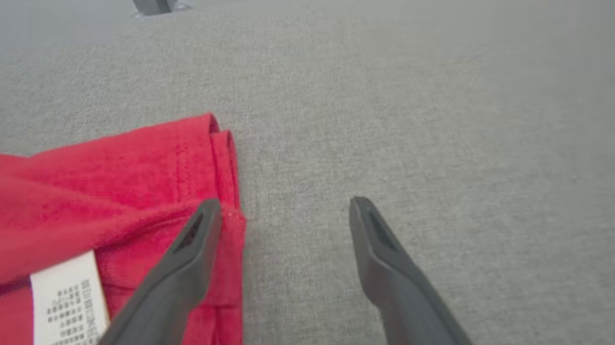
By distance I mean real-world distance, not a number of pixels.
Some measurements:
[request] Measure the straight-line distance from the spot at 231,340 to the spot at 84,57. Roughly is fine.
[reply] 23 cm
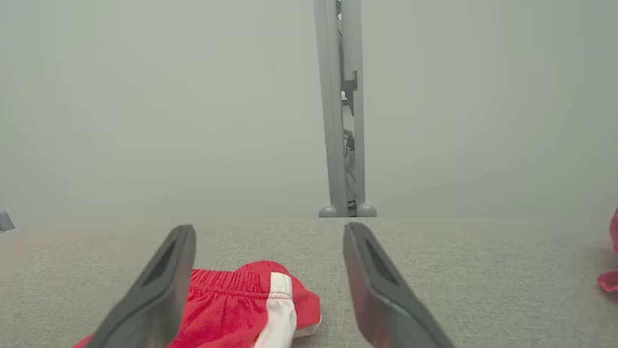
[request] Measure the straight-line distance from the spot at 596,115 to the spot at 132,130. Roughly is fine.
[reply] 87 cm
